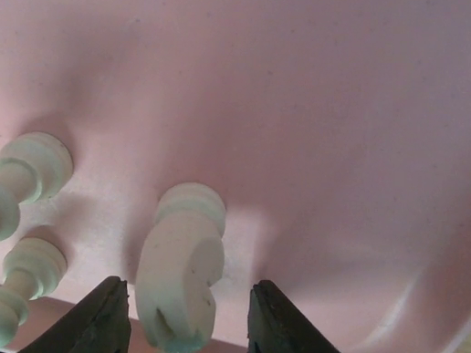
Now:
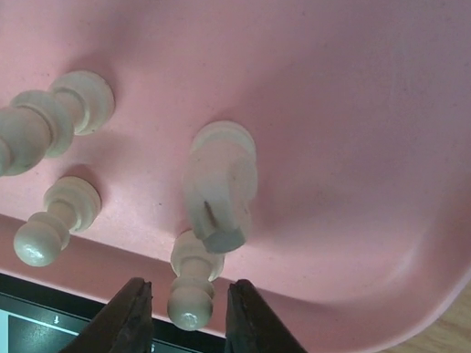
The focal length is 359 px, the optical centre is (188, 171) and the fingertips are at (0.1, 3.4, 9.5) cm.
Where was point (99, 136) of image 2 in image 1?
[59, 198]
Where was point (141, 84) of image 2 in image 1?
[101, 145]
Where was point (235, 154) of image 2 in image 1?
[197, 234]
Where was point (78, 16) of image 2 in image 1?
[29, 77]
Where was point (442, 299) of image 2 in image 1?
out of view
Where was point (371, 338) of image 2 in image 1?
out of view
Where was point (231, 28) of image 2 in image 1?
[193, 88]
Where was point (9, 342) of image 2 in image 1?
out of view
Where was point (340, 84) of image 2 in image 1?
[313, 144]
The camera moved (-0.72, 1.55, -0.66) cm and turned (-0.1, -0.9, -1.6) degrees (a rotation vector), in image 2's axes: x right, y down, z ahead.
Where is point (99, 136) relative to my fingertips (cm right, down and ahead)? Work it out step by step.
Match in image 1: (59, 198)
Lens distortion: small
With the camera's turn undone = (59, 198) rotated by (0.1, 0.9, 1.6) degrees = (65, 194)
Parallax in y = 194 - 136 = 58 px
Pixels from centre = 194 - 171 = 23 px
Depth = (focal length * move down - pixels from centre * move ahead) / parallax = (359 * 1.55 - 23 * (-0.66)) / 58 = (556.45 - (-15.18)) / 58 = 571.63 / 58 = 9.9 cm
Right of the camera = (x - centre x) * depth / focal length = (99 - 188) * 9.9 / 359 = -2.5 cm
Down from the camera = (y - centre y) * depth / focal length = (136 - 171) * 9.9 / 359 = -1.0 cm
Offset = (right, down, depth) - fingertips = (-2.5, -1.0, 9.9) - (0.1, 3.4, 9.5) = (-2.6, -4.4, 0.4) cm
Is that point where the fingertips would close? no
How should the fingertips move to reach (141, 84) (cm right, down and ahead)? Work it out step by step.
Match in image 1: (101, 145)
Lens distortion: small
With the camera's turn undone = (101, 145) rotated by (0.1, 0.9, 1.6) degrees = (108, 142)
Parallax in y = 142 - 84 = 58 px
Pixels from centre = 142 - 171 = -29 px
Depth = (focal length * move down - pixels from centre * move ahead) / parallax = (359 * 1.55 - (-29) * (-0.66)) / 58 = (556.45 - 19.14) / 58 = 537.31 / 58 = 9.3 cm
Right of the camera = (x - centre x) * depth / focal length = (141 - 188) * 9.3 / 359 = -1.2 cm
Down from the camera = (y - centre y) * depth / focal length = (84 - 171) * 9.3 / 359 = -2.3 cm
Offset = (right, down, depth) - fingertips = (-1.2, -2.3, 9.3) - (0.1, 3.4, 9.5) = (-1.3, -5.7, -0.2) cm
Is that point where the fingertips would close? no
